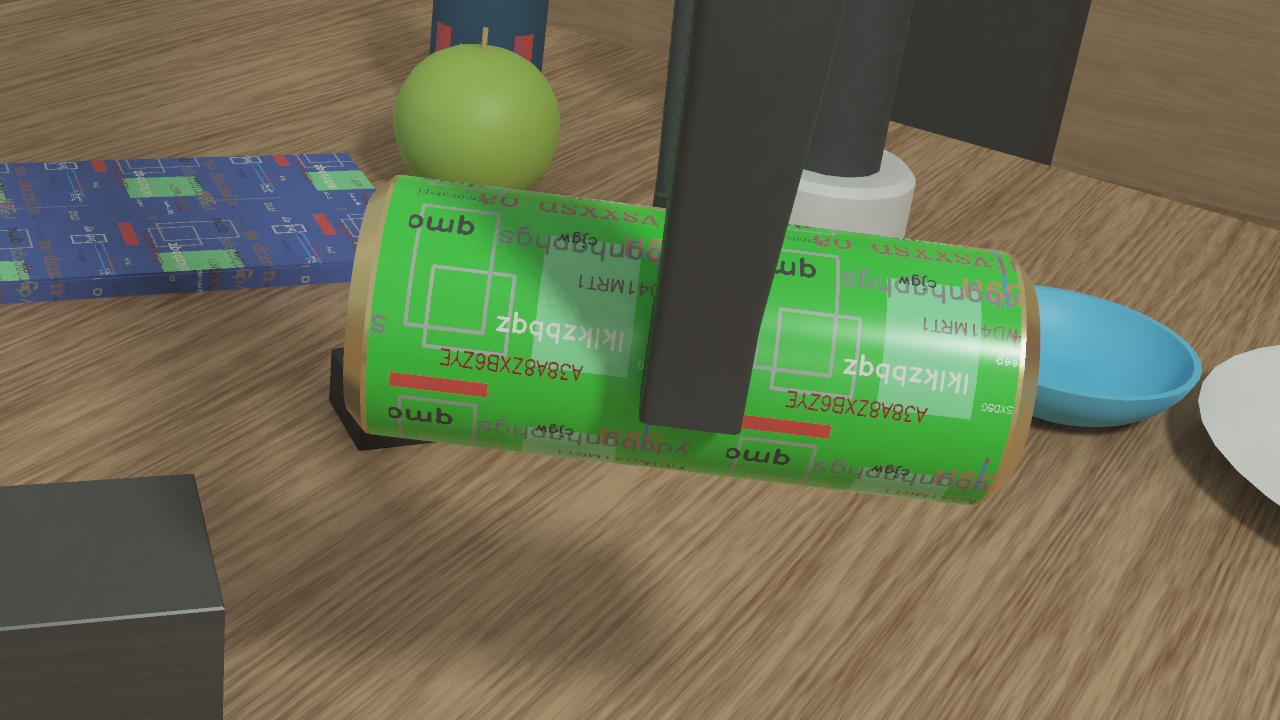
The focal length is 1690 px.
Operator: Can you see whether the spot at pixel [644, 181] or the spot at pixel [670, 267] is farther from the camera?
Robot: spot at pixel [644, 181]
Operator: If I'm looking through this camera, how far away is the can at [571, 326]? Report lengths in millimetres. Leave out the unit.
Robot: 320
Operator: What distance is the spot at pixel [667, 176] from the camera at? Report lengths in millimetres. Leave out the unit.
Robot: 363
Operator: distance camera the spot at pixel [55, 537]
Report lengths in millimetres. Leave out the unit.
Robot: 404
